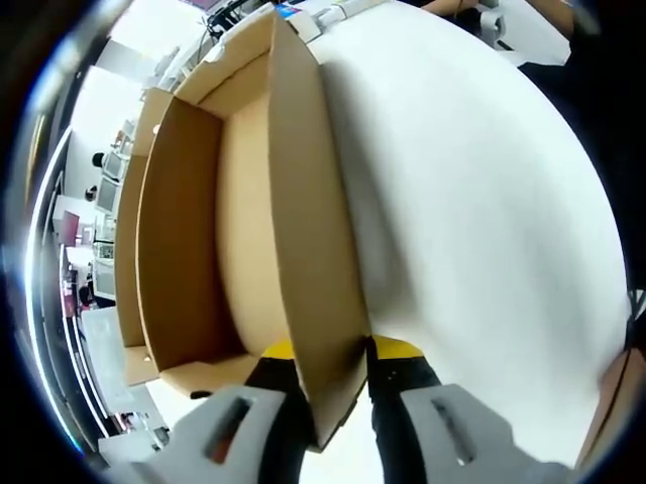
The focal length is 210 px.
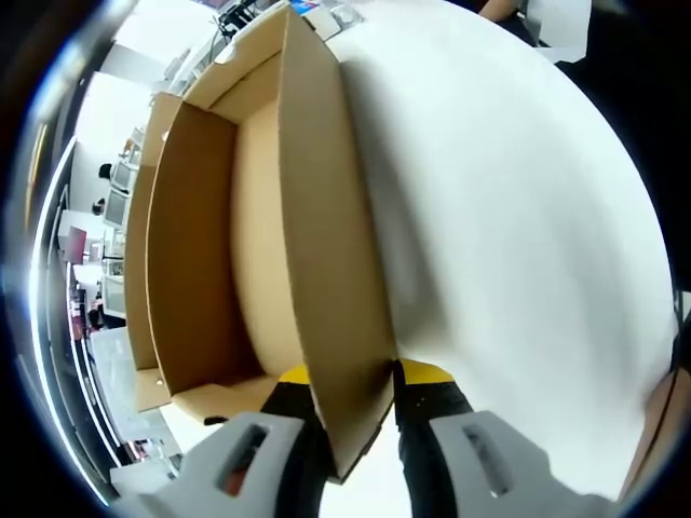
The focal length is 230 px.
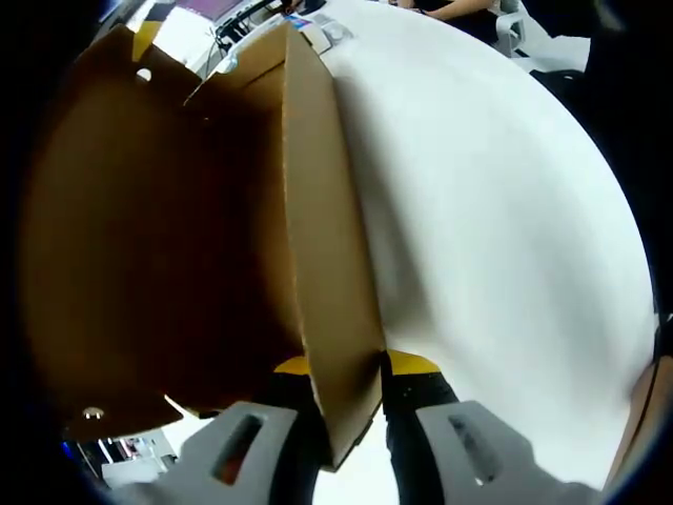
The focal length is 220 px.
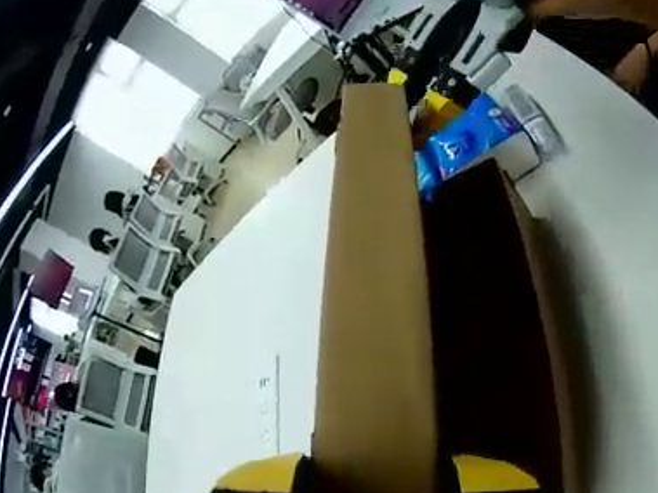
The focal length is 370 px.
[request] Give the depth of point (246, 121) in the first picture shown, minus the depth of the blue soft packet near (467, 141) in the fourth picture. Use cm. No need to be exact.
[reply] -16
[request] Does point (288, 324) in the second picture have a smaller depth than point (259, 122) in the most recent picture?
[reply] yes
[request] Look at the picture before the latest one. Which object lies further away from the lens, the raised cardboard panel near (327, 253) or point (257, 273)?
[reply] point (257, 273)
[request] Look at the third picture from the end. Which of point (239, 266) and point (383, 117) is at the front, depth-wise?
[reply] point (383, 117)
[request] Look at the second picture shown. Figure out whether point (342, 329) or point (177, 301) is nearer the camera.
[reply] point (342, 329)
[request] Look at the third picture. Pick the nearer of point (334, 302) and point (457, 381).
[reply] point (334, 302)
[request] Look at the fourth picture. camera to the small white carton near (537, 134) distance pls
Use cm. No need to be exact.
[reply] 33
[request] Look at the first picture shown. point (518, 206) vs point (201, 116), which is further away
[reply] point (201, 116)
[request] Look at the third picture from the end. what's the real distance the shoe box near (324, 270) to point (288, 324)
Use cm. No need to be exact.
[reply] 11
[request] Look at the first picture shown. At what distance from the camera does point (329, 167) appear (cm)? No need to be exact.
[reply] 12
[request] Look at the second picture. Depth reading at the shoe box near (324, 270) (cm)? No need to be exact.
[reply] 8
